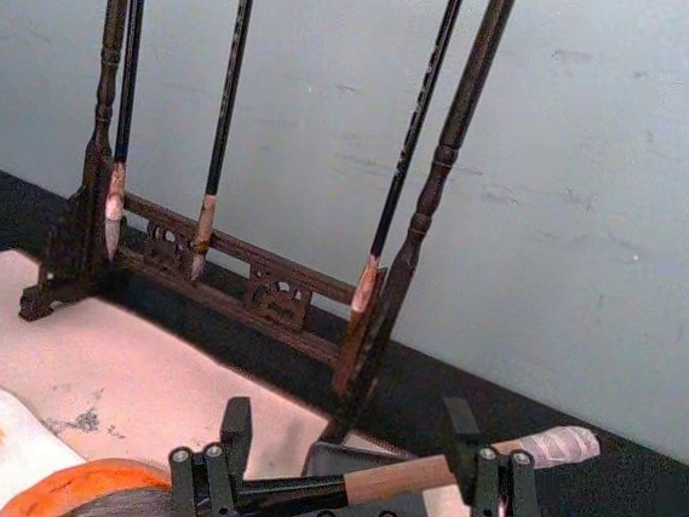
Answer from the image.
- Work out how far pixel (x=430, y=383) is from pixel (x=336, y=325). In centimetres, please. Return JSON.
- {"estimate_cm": 11.2}
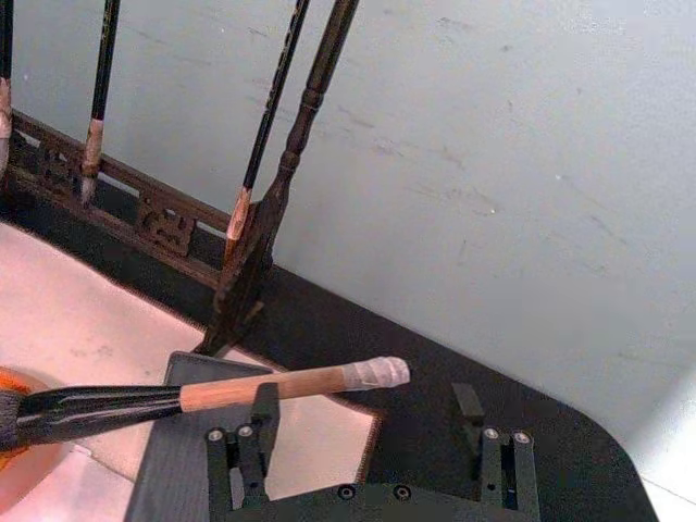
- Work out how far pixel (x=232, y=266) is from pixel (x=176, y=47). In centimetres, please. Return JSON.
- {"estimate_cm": 28.6}
